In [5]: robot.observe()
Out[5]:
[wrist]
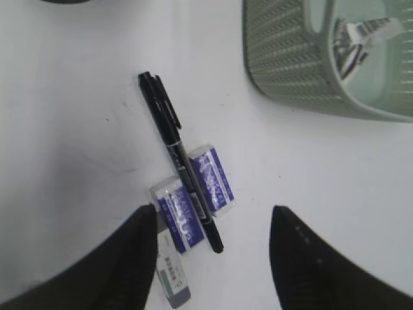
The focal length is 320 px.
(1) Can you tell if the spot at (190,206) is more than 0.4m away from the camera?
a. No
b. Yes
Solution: a
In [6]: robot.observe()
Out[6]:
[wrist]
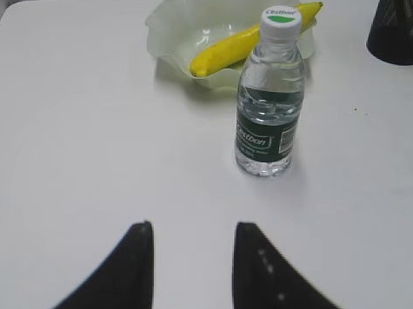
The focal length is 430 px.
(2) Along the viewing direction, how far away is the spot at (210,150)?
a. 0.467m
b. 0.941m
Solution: a
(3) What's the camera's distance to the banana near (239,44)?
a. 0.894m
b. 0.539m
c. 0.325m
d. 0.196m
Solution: b
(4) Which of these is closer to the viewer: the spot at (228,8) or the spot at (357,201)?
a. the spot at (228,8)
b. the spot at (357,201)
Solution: b
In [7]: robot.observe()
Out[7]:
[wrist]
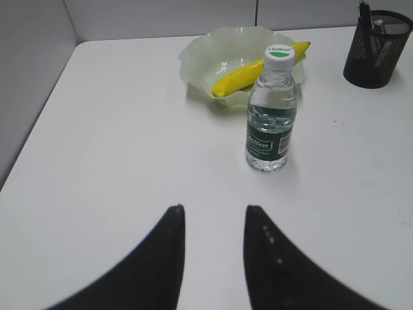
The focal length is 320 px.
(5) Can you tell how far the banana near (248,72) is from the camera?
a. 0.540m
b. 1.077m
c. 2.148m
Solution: a
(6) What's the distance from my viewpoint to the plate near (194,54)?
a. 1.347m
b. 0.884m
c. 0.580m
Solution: c
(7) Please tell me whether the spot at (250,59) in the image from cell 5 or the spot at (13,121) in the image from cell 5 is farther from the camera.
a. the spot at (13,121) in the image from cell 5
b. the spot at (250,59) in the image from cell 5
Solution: b
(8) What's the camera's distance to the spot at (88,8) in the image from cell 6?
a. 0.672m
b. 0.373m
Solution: a
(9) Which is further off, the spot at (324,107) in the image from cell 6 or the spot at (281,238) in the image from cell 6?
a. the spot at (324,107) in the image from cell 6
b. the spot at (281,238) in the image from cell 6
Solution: a
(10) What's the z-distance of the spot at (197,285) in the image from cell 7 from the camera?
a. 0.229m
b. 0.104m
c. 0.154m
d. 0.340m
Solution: d
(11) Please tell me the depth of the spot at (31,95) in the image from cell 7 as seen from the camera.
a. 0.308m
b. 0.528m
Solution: b
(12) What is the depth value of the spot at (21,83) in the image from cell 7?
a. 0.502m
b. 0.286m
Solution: a
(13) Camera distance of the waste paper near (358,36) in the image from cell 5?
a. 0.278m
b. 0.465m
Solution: a
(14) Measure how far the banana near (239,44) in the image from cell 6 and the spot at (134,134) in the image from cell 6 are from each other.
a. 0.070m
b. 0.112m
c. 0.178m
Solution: c
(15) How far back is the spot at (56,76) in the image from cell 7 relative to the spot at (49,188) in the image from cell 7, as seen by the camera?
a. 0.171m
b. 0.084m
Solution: a
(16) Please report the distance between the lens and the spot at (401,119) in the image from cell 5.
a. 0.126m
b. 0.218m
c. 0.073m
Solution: b
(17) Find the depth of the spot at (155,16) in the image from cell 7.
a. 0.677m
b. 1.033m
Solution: a
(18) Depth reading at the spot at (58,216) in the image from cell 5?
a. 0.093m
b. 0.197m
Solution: b
